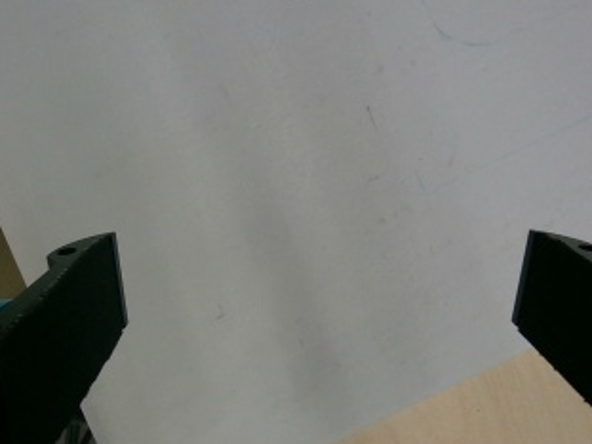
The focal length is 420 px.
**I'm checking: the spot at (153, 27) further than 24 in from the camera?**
no

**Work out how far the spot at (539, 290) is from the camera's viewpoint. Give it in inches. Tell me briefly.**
The camera is separated from the spot at (539, 290) by 4 in.

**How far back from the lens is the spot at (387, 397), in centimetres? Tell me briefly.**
Seen from the camera, the spot at (387, 397) lies at a depth of 27 cm.

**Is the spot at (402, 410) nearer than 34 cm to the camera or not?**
yes

